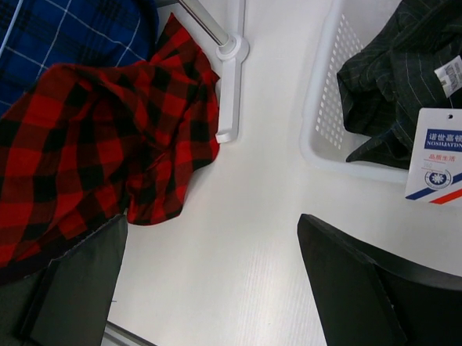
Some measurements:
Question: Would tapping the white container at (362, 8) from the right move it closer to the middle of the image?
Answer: Yes

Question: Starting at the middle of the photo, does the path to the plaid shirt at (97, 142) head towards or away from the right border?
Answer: Away from

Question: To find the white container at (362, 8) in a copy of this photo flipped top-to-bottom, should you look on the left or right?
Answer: Right

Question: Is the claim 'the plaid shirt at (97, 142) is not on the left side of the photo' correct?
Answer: No

